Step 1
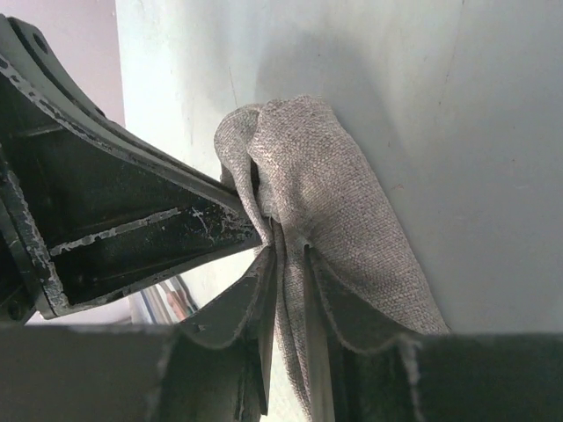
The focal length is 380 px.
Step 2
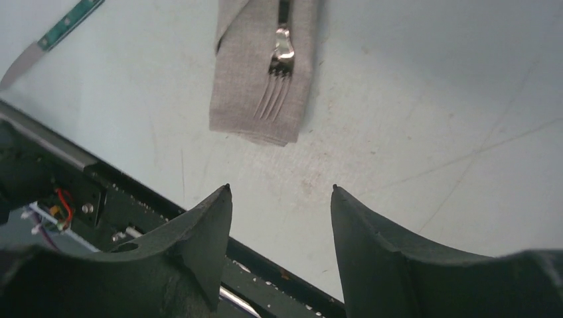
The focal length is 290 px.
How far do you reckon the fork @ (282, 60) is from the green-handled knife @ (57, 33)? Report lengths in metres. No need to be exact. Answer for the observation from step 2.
I'd say 0.29m.

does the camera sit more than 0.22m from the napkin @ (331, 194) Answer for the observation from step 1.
nope

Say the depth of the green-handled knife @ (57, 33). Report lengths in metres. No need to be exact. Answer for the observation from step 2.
It's about 0.33m away.

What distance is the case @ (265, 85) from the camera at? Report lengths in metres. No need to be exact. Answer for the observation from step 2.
Estimated at 0.26m.

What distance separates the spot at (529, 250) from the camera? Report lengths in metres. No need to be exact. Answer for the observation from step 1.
Estimated at 0.09m.

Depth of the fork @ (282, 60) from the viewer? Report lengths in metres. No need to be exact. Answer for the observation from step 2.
Estimated at 0.25m.

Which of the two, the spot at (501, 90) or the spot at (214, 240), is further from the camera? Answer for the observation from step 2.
The farther one is the spot at (501, 90).

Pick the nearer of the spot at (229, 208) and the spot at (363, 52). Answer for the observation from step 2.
The spot at (229, 208) is closest.

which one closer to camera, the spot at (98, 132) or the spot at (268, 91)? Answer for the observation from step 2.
The nearer one is the spot at (268, 91).

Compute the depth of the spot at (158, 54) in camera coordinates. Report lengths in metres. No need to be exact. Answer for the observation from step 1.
The spot at (158, 54) sits about 0.28m away.

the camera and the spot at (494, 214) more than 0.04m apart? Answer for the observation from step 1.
yep

